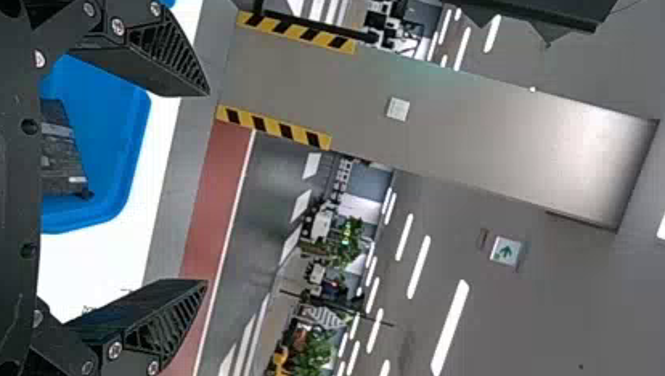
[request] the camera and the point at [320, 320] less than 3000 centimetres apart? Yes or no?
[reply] yes
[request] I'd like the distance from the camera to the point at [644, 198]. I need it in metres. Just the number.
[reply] 2.024
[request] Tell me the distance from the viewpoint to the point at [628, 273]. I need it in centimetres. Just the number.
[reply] 198.3
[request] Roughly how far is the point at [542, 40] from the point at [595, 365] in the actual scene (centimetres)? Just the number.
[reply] 357.0
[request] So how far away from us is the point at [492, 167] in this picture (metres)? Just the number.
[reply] 2.198
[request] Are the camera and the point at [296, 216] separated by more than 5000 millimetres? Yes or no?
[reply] yes
